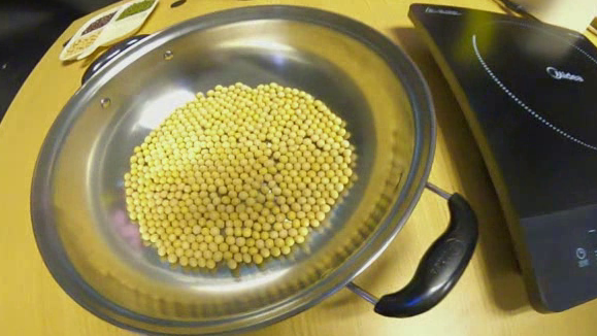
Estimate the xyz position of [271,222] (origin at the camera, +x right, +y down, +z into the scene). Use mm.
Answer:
(-19, 43, 232)

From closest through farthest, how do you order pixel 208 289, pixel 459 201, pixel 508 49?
pixel 459 201, pixel 208 289, pixel 508 49

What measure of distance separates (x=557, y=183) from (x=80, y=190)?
371 millimetres

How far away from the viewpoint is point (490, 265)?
0.209 m

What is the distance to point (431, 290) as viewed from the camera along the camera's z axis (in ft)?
0.450

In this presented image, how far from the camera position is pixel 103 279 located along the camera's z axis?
0.183 m

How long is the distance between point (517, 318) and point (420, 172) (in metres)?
0.158

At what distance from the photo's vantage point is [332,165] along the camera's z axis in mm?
252

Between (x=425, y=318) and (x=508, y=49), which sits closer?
(x=425, y=318)

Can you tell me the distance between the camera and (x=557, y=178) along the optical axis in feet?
0.612

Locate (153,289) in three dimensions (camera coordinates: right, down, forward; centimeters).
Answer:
(-10.3, 8.6, 19.6)

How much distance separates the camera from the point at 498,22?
0.293m

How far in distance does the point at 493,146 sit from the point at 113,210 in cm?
29.7

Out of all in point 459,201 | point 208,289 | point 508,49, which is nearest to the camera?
point 459,201

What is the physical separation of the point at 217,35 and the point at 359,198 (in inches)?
8.34

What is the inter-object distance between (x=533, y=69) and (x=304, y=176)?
0.247 metres

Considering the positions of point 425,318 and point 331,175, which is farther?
point 331,175

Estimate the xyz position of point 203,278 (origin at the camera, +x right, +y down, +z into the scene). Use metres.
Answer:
(-0.069, 0.084, 0.213)

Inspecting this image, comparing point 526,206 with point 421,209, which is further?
point 421,209

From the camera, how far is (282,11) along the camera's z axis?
26.5 centimetres

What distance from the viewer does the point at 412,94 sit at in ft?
0.688

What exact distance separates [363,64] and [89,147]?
0.800 feet

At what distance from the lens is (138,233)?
0.770 feet
